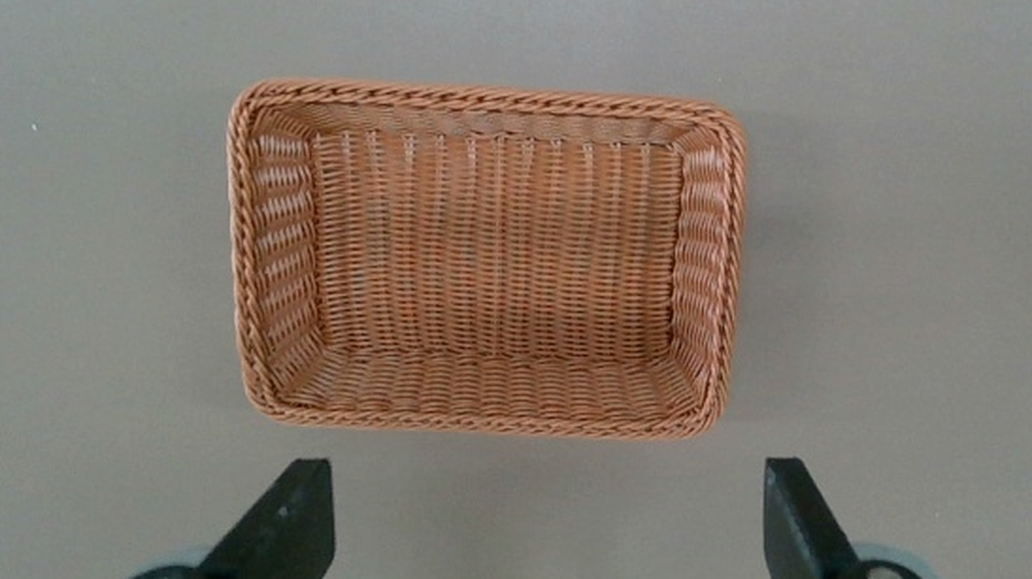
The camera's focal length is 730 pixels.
the brown basket seen at (466, 257) actual length	33.6 centimetres
breadth of the brown basket seen at (466, 257)	23.7 centimetres
the brown basket seen at (466, 257) depth value	54.6 centimetres
